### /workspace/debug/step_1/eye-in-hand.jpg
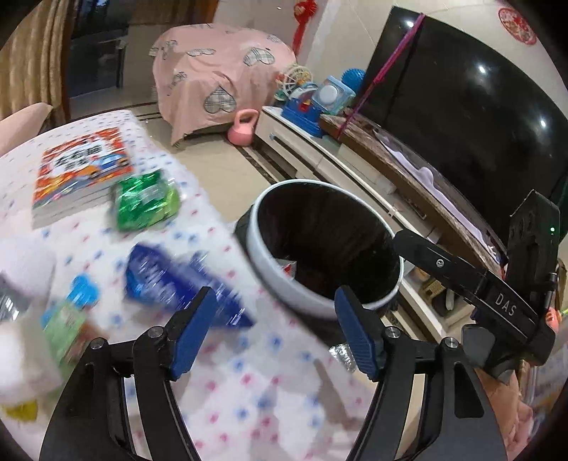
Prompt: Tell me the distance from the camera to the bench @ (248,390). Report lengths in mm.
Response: 143 mm

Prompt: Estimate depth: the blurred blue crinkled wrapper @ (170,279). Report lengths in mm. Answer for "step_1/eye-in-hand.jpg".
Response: 143 mm

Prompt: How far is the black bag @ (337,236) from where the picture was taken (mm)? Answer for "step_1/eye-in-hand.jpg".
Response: 355 mm

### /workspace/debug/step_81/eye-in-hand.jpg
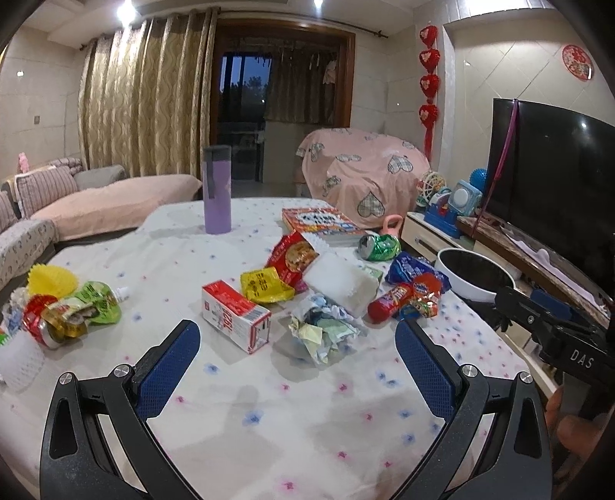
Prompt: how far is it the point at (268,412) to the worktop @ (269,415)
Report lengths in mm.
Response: 4 mm

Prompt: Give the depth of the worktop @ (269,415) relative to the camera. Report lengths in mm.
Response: 174 mm

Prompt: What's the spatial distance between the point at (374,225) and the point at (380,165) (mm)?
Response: 459 mm

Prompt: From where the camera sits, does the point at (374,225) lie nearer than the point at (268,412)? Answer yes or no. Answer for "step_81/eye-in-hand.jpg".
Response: no

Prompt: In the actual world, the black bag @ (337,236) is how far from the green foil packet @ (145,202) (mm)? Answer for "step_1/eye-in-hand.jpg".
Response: 289 mm

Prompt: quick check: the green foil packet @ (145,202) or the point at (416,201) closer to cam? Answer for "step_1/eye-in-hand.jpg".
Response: the green foil packet @ (145,202)

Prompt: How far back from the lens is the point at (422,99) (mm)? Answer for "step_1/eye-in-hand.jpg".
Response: 677 mm

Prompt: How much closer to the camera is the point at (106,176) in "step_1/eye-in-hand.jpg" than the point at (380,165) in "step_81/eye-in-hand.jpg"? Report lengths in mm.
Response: 1406 mm

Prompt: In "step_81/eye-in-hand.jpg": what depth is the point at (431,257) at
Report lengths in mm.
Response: 1291 mm

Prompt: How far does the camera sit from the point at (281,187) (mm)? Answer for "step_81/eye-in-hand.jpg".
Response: 3447 mm

